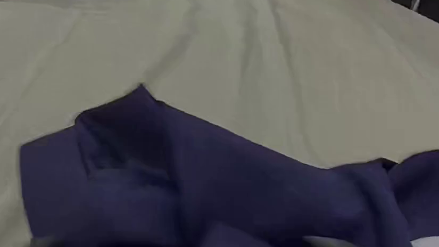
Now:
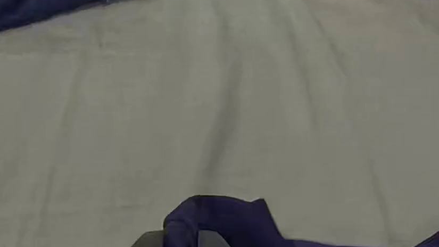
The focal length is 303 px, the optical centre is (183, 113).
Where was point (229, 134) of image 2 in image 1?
[171, 68]
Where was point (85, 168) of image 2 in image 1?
[64, 70]
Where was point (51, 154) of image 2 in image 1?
[44, 60]
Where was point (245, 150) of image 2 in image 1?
[179, 78]
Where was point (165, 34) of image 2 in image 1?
[148, 9]
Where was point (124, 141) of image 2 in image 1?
[96, 60]
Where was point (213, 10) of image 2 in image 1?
[191, 0]
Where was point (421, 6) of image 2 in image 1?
[398, 29]
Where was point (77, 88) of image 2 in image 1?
[74, 29]
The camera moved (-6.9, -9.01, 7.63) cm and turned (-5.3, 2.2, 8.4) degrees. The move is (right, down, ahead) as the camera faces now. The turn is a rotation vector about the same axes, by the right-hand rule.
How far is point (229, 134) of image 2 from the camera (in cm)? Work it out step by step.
In image 1: (171, 68)
Lens distortion: small
Without the rotation = (171, 68) rotated by (5.3, -2.2, -8.4) degrees = (150, 42)
Parallax in y = 42 - 134 = -92 px
Pixels from centre = 42 - 113 = -71 px
Depth = (focal length * move down - pixels from centre * move ahead) / parallax = (303 * (-9.01) - (-71) * 7.63) / (-92) = (-2730.03 - (-541.73)) / (-92) = -2188.3 / (-92) = 23.8 cm
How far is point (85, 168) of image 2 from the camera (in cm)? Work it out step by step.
In image 1: (64, 70)
Lens distortion: too large to triangulate
Depth ≈ 20.5 cm
